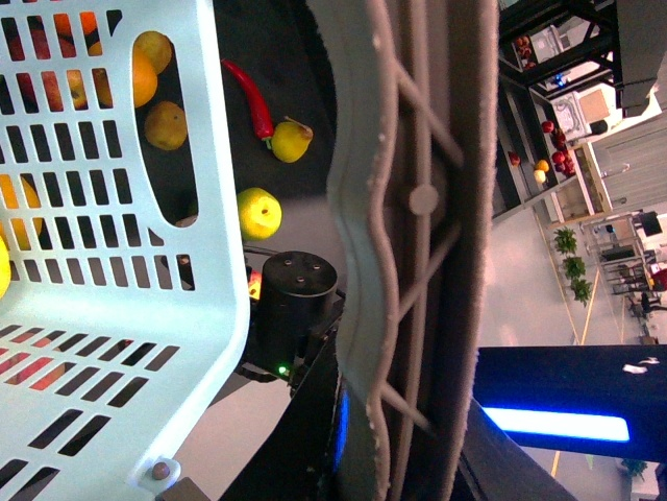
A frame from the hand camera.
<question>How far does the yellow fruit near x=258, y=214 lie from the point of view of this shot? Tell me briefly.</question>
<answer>Its depth is about 60.5 centimetres.</answer>
